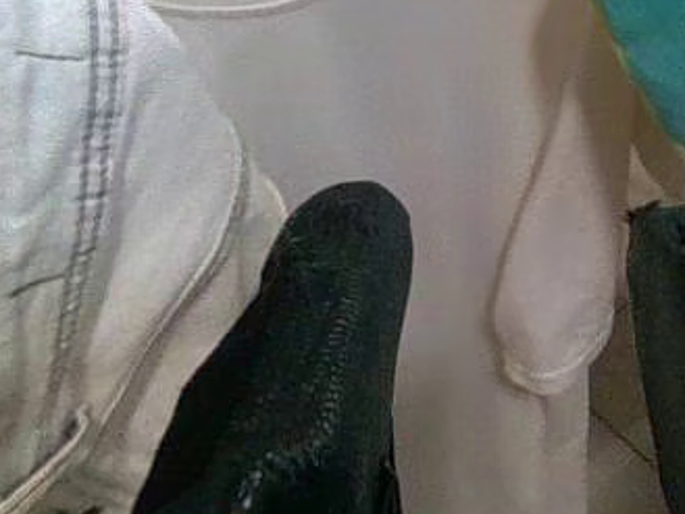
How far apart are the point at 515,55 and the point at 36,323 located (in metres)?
0.21

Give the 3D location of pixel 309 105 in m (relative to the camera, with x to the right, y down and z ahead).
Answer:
(-0.014, -0.065, 0.361)

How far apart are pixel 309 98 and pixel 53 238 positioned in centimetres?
16.4

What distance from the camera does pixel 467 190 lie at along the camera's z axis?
15.54 inches

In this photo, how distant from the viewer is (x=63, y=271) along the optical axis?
227mm

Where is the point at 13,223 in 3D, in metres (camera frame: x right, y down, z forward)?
(-0.076, -0.008, 0.210)

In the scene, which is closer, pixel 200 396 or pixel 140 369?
pixel 200 396

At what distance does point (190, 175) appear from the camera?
0.24m

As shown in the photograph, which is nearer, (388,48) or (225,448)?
(225,448)

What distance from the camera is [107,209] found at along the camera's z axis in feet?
0.74

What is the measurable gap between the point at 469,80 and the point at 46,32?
198 mm

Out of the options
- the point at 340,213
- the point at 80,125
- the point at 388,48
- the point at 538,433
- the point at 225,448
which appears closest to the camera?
the point at 225,448

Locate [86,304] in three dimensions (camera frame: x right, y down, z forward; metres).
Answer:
(-0.068, 0.012, 0.239)

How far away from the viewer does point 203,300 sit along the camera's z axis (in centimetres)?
27.0

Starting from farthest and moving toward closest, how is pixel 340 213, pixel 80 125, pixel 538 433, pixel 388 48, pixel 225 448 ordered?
pixel 538 433
pixel 388 48
pixel 80 125
pixel 340 213
pixel 225 448

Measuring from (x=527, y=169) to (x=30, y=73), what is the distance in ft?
0.77

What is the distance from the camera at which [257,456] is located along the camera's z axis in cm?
6.3

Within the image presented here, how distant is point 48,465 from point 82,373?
0.98 inches

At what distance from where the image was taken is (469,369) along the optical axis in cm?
48.1

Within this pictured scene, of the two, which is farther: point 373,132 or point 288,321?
point 373,132

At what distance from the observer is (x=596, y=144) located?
0.34 metres

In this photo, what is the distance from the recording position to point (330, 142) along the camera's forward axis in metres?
0.38

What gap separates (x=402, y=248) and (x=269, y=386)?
1.18 inches
